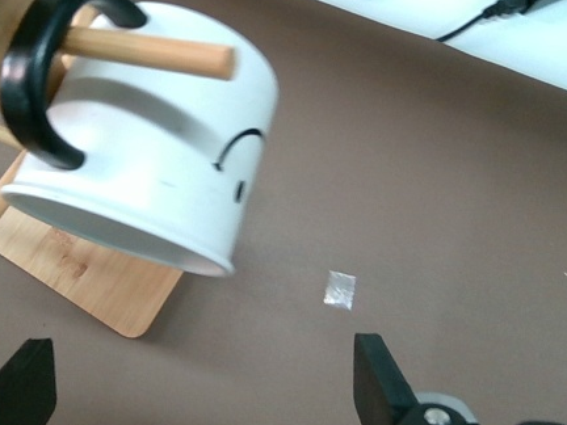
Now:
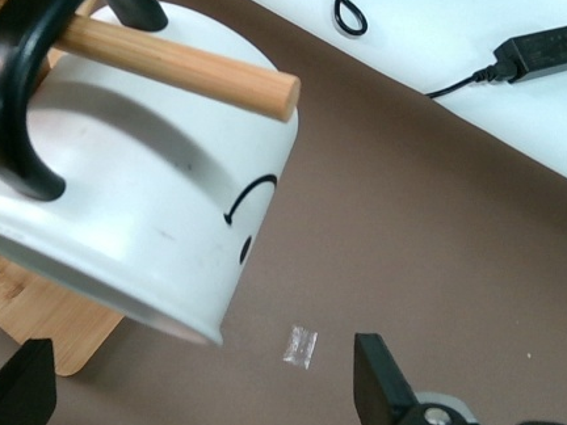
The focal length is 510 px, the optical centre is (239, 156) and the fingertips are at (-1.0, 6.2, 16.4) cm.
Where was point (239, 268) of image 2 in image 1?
[237, 206]
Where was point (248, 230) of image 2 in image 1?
[239, 175]
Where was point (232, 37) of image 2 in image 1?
[202, 21]
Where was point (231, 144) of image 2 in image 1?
[212, 108]
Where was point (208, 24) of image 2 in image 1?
[180, 14]
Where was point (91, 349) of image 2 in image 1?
[153, 311]
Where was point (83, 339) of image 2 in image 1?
[145, 303]
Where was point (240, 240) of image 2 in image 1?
[232, 184]
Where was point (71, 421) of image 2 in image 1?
[142, 378]
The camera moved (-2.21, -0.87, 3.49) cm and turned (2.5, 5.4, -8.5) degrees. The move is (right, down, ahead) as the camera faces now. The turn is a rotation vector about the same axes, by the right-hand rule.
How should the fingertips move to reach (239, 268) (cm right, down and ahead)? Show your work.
Same point in image 1: (237, 206)
Lens distortion: small
Corrected for the turn = (237, 206) rotated by (-2.5, -5.4, 8.5) degrees = (180, 224)
Parallax in x = 180 - 239 = -59 px
Pixels from centre = 180 - 239 = -59 px
Depth = (focal length * move right - pixels from centre * move ahead) / parallax = (510 * (-2.21) - (-59) * 3.49) / (-59) = (-1127.1 - (-205.91)) / (-59) = -921.19 / (-59) = 15.6 cm
Right of the camera = (x - centre x) * depth / focal length = (239 - 239) * 15.6 / 510 = 0.0 cm
Down from the camera = (y - centre y) * depth / focal length = (268 - 156) * 15.6 / 510 = 3.4 cm
From the fingertips = (right, down, depth) - fingertips = (0.0, 3.4, 15.6) - (-1.0, 6.2, 16.4) = (1.0, -2.8, -0.8) cm
Is that point where the fingertips would close? no
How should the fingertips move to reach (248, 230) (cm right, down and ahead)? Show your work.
Same point in image 1: (239, 175)
Lens distortion: small
Corrected for the turn = (239, 175) rotated by (-2.5, -5.4, 8.5) degrees = (186, 194)
Parallax in x = 186 - 248 = -62 px
Pixels from centre = 186 - 239 = -53 px
Depth = (focal length * move right - pixels from centre * move ahead) / parallax = (510 * (-2.21) - (-53) * 3.49) / (-62) = (-1127.1 - (-184.97)) / (-62) = -942.13 / (-62) = 15.2 cm
Right of the camera = (x - centre x) * depth / focal length = (248 - 239) * 15.2 / 510 = 0.3 cm
Down from the camera = (y - centre y) * depth / focal length = (230 - 156) * 15.2 / 510 = 2.2 cm
From the fingertips = (right, down, depth) - fingertips = (0.3, 2.2, 15.2) - (-1.0, 6.2, 16.4) = (1.3, -4.0, -1.2) cm
Is that point where the fingertips would close? no
